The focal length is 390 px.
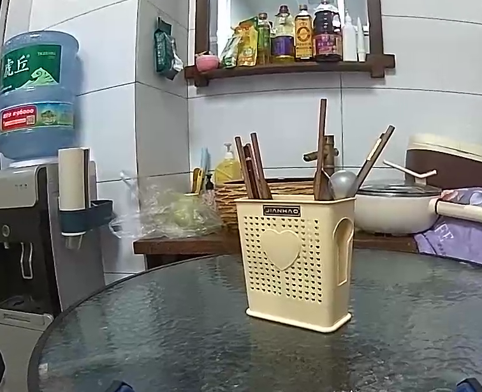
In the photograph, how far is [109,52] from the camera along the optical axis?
1185 mm

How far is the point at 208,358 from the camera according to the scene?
1.303ft

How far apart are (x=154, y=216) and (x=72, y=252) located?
273 millimetres

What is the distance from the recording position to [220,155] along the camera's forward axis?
1.544 metres

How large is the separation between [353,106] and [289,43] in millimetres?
334

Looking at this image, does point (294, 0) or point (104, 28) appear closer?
point (104, 28)

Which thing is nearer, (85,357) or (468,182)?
(85,357)

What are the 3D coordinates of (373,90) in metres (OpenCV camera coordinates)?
(0.476, -0.407, 1.369)

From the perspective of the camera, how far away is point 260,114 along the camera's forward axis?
1489 mm

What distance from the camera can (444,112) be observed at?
1302 millimetres

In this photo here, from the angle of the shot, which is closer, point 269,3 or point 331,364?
point 331,364

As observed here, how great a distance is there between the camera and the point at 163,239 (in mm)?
1136

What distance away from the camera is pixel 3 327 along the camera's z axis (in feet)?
3.416

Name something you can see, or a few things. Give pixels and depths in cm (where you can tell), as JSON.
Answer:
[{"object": "cream perforated utensil holder", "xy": [297, 266], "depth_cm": 45.5}, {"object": "round glass table", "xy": [197, 368]}, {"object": "metal ladle", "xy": [344, 182], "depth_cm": 46.4}]

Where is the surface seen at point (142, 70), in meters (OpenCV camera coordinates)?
(-0.323, -0.413, 1.209)

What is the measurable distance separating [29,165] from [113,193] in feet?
0.996

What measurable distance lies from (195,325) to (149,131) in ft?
2.944

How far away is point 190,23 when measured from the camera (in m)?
1.524
